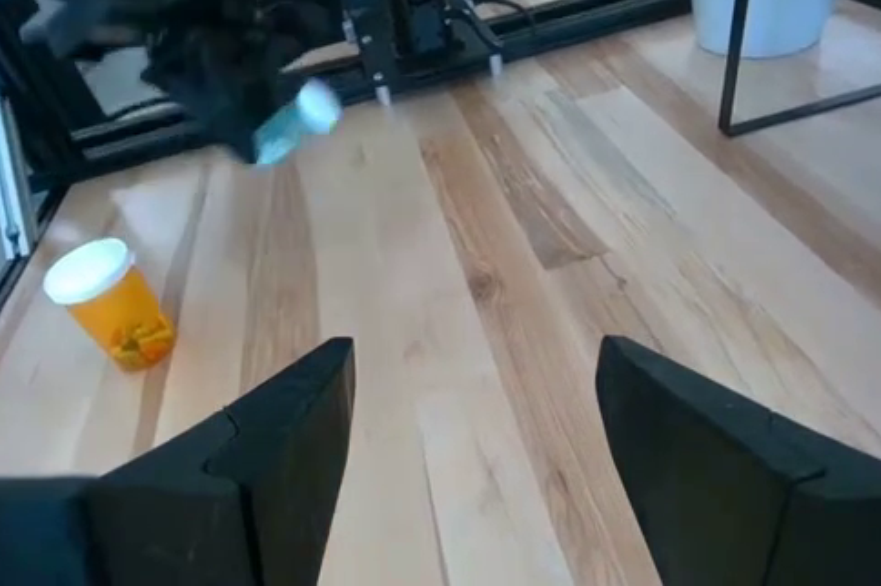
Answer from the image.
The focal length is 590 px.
Looking at this photo, what's the depth of the white cap near column 91, row 268?
A: 22 centimeters
B: 31 centimeters
C: 44 centimeters
D: 61 centimeters
Answer: B
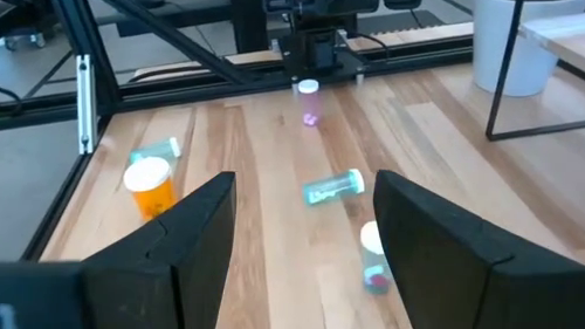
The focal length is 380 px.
Looking at this photo, what's the depth of the pink bottle near column 309, row 84?
A: 29 centimeters
B: 90 centimeters
C: 160 centimeters
D: 51 centimeters
Answer: D
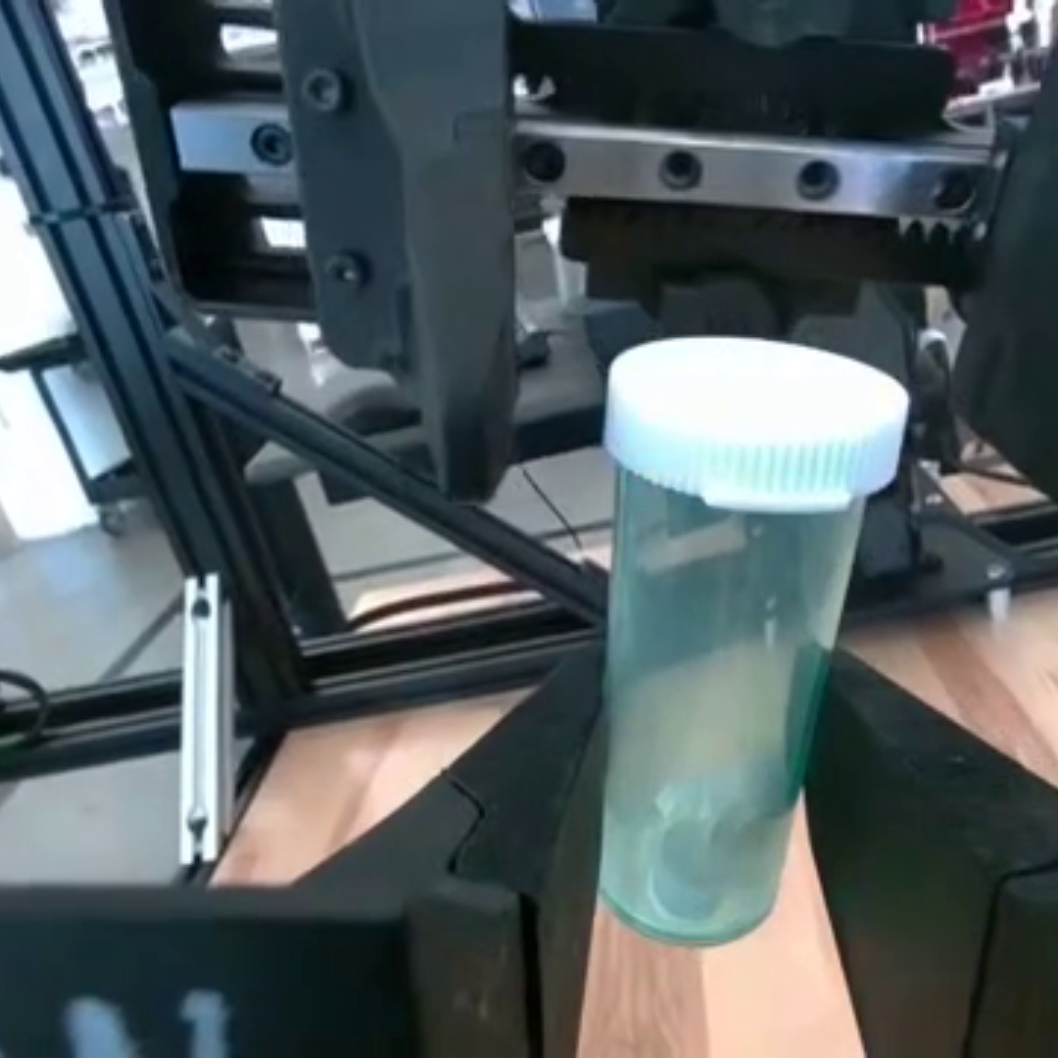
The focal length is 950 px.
Looking at this photo, what's the depth of the white cap near column 759, row 424?
A: 5 centimeters
B: 2 centimeters
C: 8 centimeters
D: 3 centimeters
Answer: C
